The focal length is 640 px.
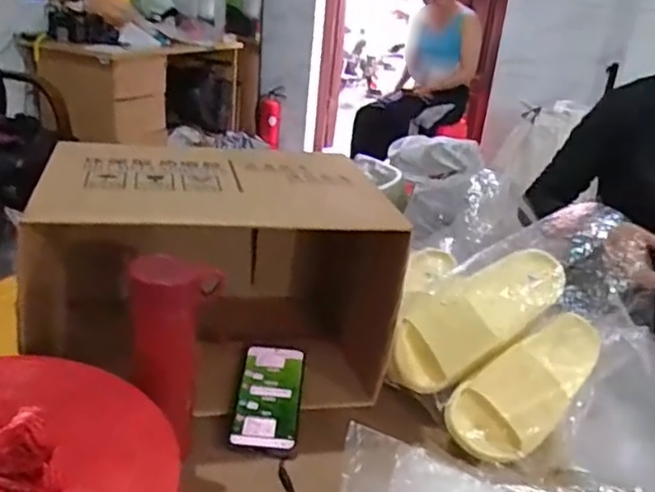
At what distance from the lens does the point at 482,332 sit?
0.77m

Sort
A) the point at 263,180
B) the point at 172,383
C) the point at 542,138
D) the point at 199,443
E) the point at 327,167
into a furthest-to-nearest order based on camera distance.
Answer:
1. the point at 542,138
2. the point at 327,167
3. the point at 263,180
4. the point at 199,443
5. the point at 172,383

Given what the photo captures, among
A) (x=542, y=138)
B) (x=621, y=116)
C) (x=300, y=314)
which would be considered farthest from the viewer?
(x=542, y=138)

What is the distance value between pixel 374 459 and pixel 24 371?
328 mm

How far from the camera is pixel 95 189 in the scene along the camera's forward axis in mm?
701

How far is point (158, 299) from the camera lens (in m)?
0.59

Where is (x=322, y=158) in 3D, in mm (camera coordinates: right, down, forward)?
(-7, -129, 936)

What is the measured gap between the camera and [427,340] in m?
0.80

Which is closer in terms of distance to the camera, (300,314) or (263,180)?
(263,180)

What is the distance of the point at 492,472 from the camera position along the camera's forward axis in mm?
693

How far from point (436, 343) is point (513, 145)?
207.6 centimetres

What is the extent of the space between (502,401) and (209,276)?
0.37 m

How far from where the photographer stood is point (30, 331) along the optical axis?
2.263 feet

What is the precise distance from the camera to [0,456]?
1.740 ft

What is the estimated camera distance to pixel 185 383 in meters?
0.65

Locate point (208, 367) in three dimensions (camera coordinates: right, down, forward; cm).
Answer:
(-15.2, 15.5, 81.3)

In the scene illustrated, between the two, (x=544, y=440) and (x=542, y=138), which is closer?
(x=544, y=440)

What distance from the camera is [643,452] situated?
793 millimetres

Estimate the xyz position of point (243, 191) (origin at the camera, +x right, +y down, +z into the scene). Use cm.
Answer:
(-9.8, -6.4, 75.1)

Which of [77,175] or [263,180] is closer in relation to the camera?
[77,175]

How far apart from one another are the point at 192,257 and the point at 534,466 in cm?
53.1

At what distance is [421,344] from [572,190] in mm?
705

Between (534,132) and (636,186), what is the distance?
1269mm
